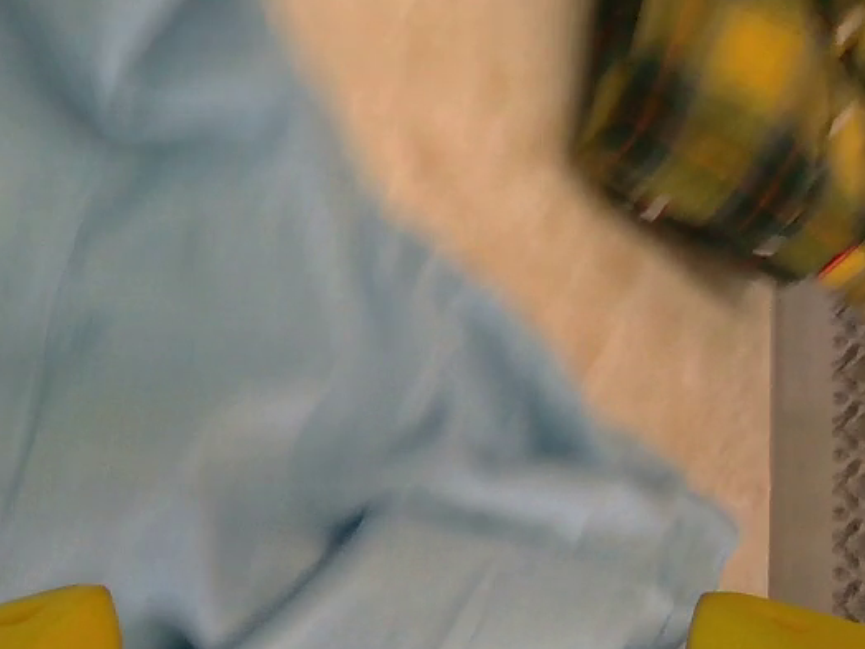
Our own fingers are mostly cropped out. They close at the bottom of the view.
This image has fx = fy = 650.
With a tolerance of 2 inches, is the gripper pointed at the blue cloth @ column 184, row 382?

nope

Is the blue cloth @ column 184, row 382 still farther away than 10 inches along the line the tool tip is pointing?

nope

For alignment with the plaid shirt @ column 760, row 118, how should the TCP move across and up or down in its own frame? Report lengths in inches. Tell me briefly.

Move 8 inches right and 2 inches up.

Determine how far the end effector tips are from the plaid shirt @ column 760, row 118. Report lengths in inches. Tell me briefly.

The gap is 16 inches.

